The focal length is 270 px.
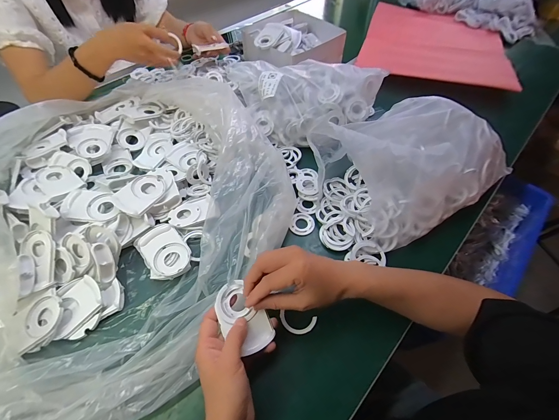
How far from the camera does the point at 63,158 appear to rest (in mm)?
505

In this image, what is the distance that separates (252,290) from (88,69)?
0.583 m

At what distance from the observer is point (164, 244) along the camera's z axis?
416mm

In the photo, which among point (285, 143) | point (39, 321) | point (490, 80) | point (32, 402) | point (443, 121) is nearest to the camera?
point (32, 402)

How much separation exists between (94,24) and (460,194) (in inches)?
39.38

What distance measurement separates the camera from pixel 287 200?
0.442m

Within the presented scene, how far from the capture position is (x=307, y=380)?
12.84 inches

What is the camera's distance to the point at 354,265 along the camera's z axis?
0.337 meters

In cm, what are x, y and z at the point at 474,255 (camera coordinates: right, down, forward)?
(53.4, 12.5, 72.6)

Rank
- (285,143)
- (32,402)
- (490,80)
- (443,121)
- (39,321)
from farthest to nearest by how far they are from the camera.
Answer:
1. (490,80)
2. (285,143)
3. (443,121)
4. (39,321)
5. (32,402)

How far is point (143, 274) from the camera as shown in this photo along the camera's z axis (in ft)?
1.364

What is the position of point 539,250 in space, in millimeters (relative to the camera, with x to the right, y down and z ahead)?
(1025, 161, 1050)

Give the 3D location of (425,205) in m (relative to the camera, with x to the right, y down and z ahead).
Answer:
(0.233, -0.008, 0.424)

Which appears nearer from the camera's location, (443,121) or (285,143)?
(443,121)

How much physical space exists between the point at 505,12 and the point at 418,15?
0.256m

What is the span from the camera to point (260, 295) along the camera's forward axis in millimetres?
300

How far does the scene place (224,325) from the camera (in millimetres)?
324

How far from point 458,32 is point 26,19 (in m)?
1.188

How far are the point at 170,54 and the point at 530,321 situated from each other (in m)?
0.715

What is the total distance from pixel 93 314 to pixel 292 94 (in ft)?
1.639

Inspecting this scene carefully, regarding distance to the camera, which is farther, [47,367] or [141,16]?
[141,16]

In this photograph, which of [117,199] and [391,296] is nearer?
[391,296]

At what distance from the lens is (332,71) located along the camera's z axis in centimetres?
53.4
